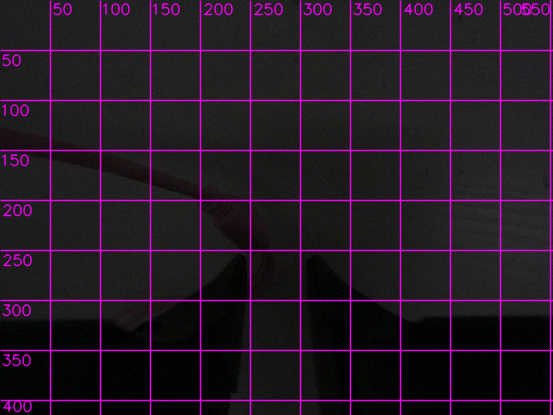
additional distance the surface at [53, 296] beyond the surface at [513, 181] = 87 millimetres
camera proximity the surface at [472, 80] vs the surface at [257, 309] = the surface at [472, 80]
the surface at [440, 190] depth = 135 millimetres
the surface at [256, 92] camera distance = 160 millimetres
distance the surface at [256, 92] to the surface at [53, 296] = 179 millimetres
